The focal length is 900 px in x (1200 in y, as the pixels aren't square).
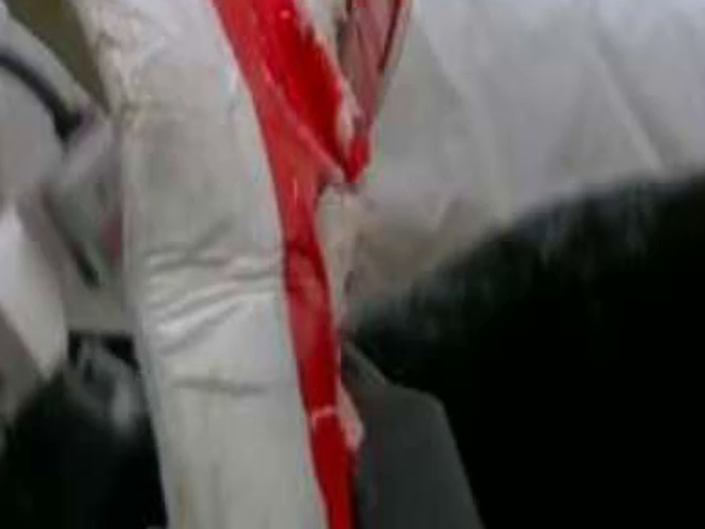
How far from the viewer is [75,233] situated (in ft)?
0.765

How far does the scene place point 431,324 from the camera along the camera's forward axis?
0.249 metres

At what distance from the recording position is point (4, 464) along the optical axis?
21.7 centimetres

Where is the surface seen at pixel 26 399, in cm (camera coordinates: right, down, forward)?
(-8.2, 2.5, 21.2)

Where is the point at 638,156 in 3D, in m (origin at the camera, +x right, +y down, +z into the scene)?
(0.207, -0.058, 0.713)

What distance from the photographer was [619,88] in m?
0.711

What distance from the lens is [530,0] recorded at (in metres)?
0.700

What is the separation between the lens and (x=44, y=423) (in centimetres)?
21.3

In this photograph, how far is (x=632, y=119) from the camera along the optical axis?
71.2 centimetres

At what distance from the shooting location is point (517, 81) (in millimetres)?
680

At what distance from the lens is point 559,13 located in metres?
0.706
